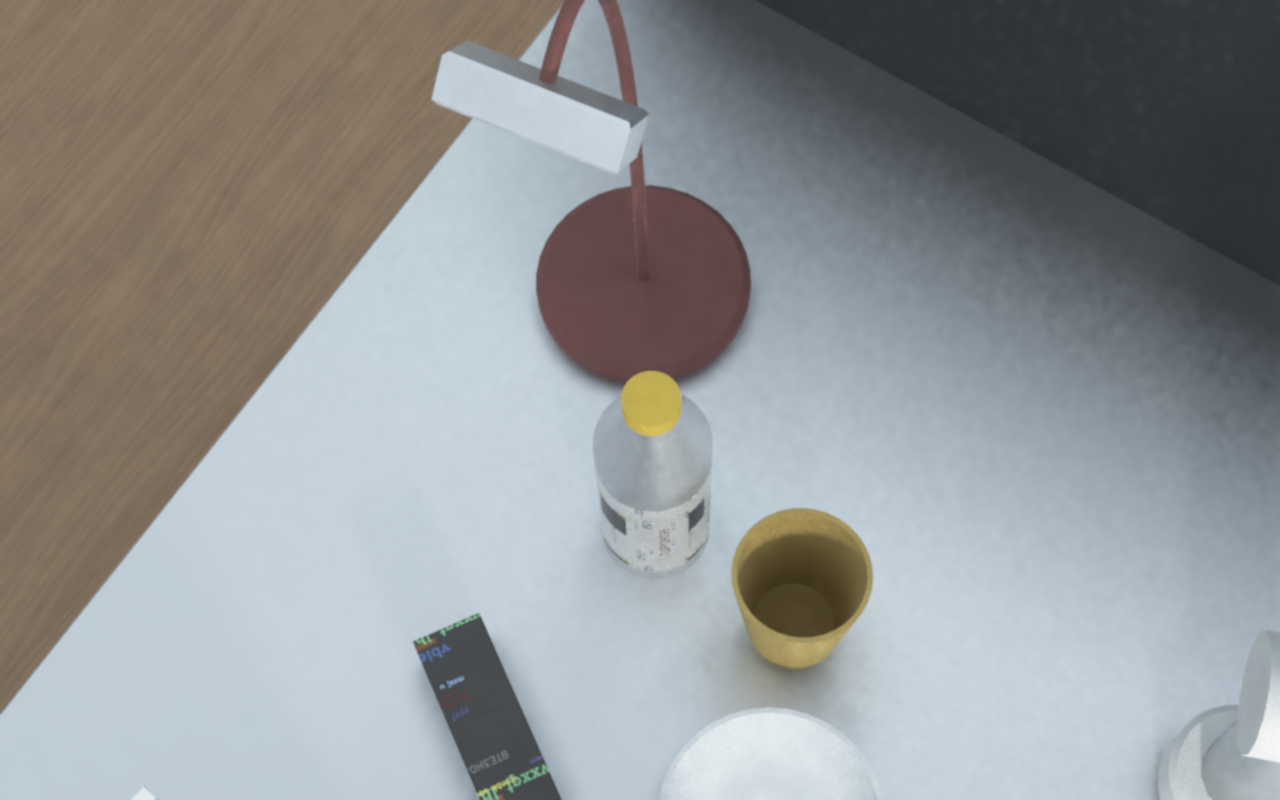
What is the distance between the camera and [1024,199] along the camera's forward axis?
4.230 feet

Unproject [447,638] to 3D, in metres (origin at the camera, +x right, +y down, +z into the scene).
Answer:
(-0.106, 0.132, 1.143)

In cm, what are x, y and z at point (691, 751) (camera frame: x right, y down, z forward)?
(2.8, 19.3, 113.7)

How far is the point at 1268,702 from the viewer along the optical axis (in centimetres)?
94.9

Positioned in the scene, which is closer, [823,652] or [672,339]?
[823,652]

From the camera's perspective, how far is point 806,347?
125.3 cm

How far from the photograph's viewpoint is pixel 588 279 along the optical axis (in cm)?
125.3

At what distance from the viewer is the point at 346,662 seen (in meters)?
1.182

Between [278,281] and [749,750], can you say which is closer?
[749,750]

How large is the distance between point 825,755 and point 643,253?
1.012 feet

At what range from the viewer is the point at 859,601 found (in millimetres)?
1108

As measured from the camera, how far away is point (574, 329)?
1.241 metres

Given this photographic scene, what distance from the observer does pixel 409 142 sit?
2.059 meters

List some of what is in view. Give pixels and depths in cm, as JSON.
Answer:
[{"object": "bottle", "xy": [653, 477], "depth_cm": 106.2}]

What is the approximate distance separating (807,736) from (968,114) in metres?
0.419

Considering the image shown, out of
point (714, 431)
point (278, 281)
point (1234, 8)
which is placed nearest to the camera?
point (1234, 8)

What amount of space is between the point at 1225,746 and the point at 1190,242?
1.143 ft

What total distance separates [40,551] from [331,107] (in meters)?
0.526
